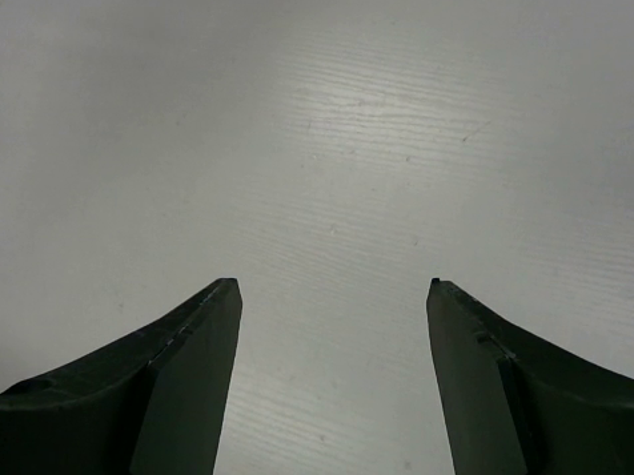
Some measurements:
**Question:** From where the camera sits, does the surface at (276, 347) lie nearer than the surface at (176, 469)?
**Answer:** No.

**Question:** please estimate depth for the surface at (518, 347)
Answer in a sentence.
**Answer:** That's 9.1 centimeters.

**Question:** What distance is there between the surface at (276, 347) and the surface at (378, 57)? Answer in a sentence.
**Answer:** It comes to 19.9 centimeters.

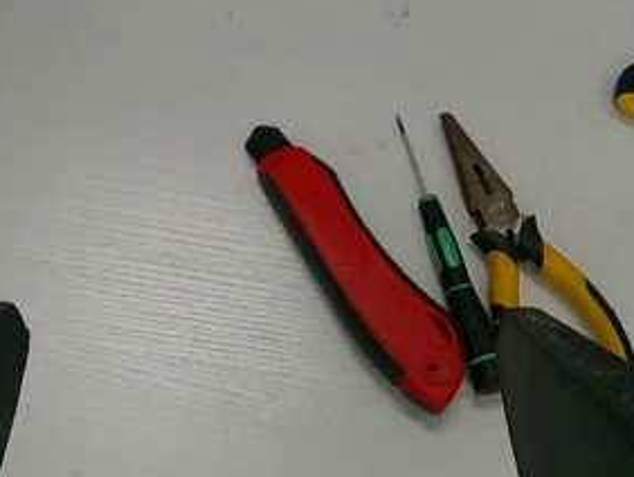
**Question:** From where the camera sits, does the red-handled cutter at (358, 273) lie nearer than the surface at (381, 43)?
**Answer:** Yes.

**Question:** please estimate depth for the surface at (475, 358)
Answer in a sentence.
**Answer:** That's 38.1 centimeters.

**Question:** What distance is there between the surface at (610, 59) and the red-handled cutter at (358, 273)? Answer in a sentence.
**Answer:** It comes to 19.9 centimeters.

